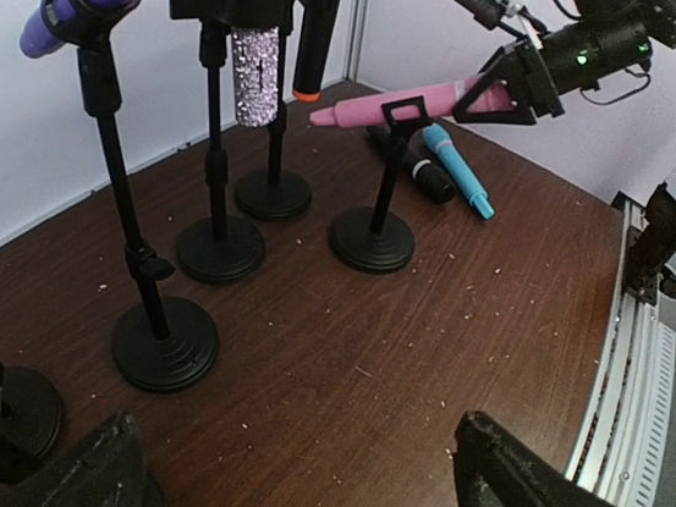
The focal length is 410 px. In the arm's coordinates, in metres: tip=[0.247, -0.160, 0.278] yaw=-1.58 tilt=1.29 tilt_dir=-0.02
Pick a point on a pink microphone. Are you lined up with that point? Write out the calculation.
Pink microphone: at (364, 110)
Going straight down, the gripper lands: below the image
Error right in the image ≈ 0.069 m
Error up in the image ≈ 0.351 m
Image right, in the arm's axes = (cos(yaw), sin(yaw)) = (cos(-1.58), sin(-1.58)) = (-0.009, -1.000)
Image up, in the arm's axes = (-sin(yaw), cos(yaw)) = (1.000, -0.009)
Move = error right × image right + error up × image up = 0.069 × (-0.009, -1.000) + 0.351 × (1.000, -0.009) = (0.350, -0.072) m
Goal = tip + move = (0.247, -0.160) + (0.350, -0.072) = (0.597, -0.232) m
Length of the move = √(0.350² + (-0.072)²) = 0.357 m
Lined up (within 0.02 m)? 0.357 ≥ 0.02, so no
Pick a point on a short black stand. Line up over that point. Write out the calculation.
Short black stand: at (373, 244)
Going straight down, the gripper lands: below the image
Error right in the image ≈ 0.103 m
Error up in the image ≈ 0.339 m
Image right, in the arm's axes = (cos(yaw), sin(yaw)) = (cos(-1.58), sin(-1.58)) = (-0.009, -1.000)
Image up, in the arm's axes = (-sin(yaw), cos(yaw)) = (1.000, -0.009)
Move = error right × image right + error up × image up = 0.103 × (-0.009, -1.000) + 0.339 × (1.000, -0.009) = (0.338, -0.106) m
Goal = tip + move = (0.247, -0.160) + (0.338, -0.106) = (0.585, -0.266) m
Length of the move = √(0.338² + (-0.106)²) = 0.354 m
Lined up already (within 0.02 m)? 0.354 ≥ 0.02, so no
